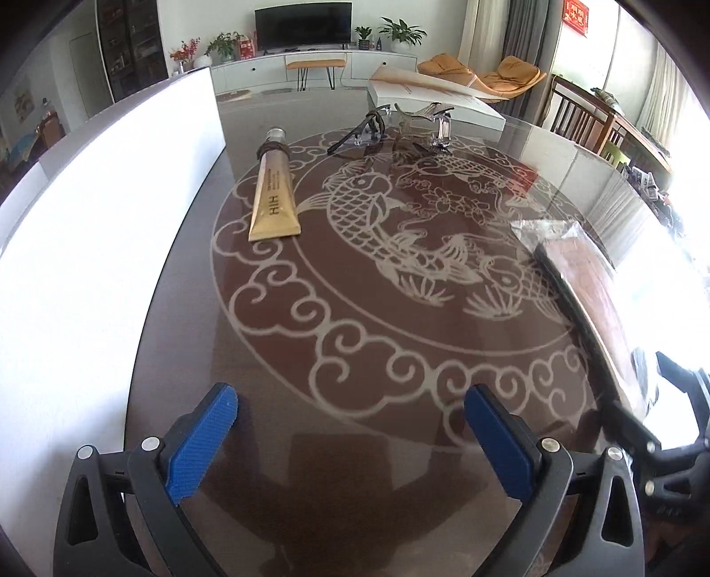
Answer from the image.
- Determine the distance from the spot at column 118, row 294 to the spot at column 533, row 426.
Options: 14cm | 23cm
- 23cm
- What distance separates the spot at column 465, row 369 from the spot at column 342, row 310?
Options: 7cm | 27cm | 52cm | 14cm
- 7cm
- How far into the scene is the spot at column 465, row 369, counting from the camera?
Options: 12cm | 34cm | 20cm | 8cm
- 12cm
